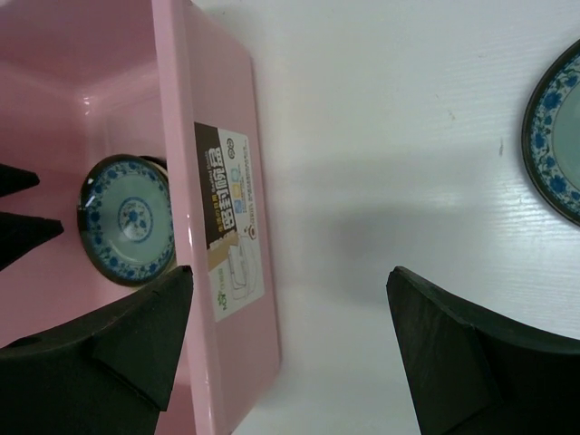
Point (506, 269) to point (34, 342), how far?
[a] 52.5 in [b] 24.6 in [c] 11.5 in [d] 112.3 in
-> c
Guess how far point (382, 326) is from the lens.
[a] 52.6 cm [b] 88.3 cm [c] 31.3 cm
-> c
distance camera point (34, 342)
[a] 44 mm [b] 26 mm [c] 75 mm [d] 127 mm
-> c
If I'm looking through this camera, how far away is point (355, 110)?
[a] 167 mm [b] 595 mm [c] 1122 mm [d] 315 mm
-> d
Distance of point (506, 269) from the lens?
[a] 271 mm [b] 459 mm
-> a
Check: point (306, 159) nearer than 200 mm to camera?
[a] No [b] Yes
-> a
